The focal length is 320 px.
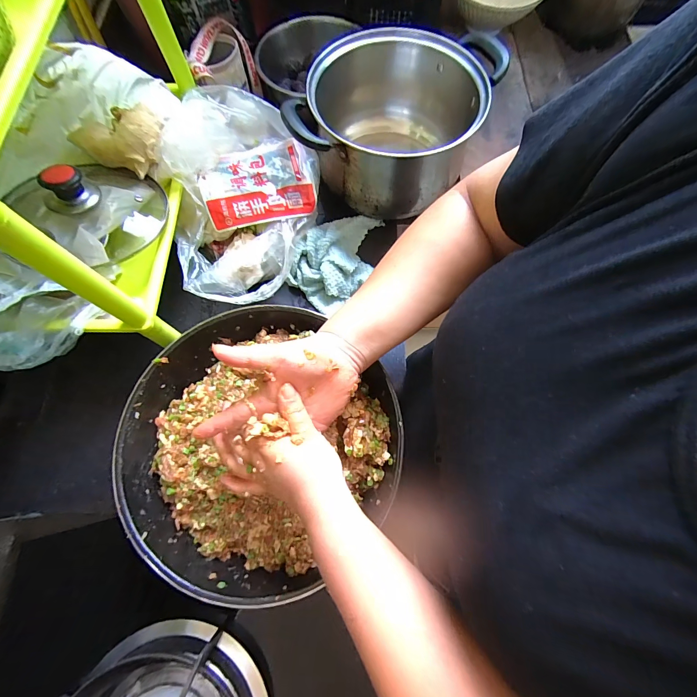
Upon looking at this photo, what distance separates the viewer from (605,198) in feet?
0.564

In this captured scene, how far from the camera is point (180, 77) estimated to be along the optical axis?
19.30 inches

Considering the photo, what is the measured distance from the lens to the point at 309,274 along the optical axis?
1.614 feet

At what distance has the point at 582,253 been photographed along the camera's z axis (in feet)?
0.562

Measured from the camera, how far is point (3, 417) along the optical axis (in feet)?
1.406

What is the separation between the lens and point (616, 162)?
0.172 metres

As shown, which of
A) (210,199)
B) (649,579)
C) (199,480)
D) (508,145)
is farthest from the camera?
(508,145)

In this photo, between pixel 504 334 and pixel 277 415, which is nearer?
pixel 504 334

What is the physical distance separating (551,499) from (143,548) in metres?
0.369

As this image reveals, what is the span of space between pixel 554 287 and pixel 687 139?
0.078 metres

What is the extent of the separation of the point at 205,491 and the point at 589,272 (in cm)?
39.1

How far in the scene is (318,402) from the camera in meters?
0.297

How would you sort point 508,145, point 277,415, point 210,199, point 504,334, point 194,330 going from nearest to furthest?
point 504,334
point 277,415
point 194,330
point 210,199
point 508,145

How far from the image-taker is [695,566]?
11.4 centimetres

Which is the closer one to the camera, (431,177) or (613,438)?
(613,438)

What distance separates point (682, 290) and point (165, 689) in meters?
0.564

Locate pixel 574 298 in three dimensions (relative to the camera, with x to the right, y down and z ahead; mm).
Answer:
(118, -26, 167)

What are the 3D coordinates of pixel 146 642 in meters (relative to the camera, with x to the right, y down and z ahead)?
(-0.232, 0.338, 0.368)

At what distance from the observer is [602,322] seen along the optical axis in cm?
15.6

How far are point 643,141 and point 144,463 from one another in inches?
19.76

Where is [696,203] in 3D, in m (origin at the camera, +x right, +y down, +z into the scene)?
(0.148, -0.062, 0.136)

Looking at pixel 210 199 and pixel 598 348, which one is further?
pixel 210 199

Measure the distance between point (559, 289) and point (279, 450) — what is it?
0.735 ft
